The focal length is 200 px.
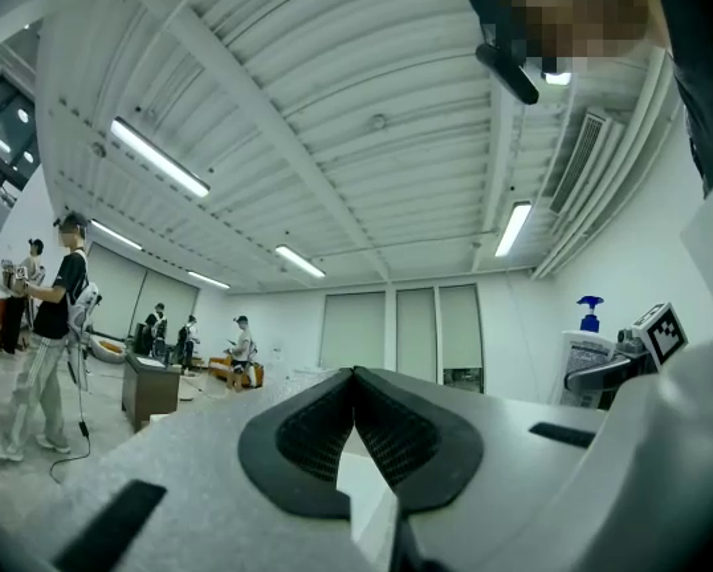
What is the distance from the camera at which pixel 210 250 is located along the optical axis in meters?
3.55

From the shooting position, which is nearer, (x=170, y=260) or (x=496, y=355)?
(x=496, y=355)

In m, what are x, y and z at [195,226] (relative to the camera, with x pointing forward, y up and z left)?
(2.715, 0.975, 2.722)

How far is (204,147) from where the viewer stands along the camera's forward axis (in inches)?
55.18

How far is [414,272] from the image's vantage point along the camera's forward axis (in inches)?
154.98

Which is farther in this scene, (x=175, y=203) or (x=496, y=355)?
(x=496, y=355)

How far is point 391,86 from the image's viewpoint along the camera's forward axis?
102.3 centimetres

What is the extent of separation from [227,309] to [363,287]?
14.783 feet

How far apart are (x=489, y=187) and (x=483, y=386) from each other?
3.31 meters

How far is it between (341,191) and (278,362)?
408.9 cm

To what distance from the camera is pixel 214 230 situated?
2.51 meters

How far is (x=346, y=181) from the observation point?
192.9 cm

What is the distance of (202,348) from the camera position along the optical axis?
4929mm

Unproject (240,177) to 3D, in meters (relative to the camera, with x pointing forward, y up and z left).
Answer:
(1.825, 1.193, 1.279)

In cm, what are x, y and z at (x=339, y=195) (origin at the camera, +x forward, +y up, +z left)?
(213.8, 102.7, 18.3)

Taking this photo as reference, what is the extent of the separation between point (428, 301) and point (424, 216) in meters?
2.04

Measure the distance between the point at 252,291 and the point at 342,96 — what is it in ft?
18.02

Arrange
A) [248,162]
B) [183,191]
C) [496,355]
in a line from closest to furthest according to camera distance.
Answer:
[248,162], [183,191], [496,355]

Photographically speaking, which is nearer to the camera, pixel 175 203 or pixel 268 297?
pixel 175 203

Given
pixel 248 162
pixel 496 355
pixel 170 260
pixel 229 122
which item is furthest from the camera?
pixel 170 260

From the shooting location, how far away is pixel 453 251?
10.615 ft

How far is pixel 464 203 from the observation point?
212.9cm

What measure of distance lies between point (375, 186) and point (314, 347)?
3.67m
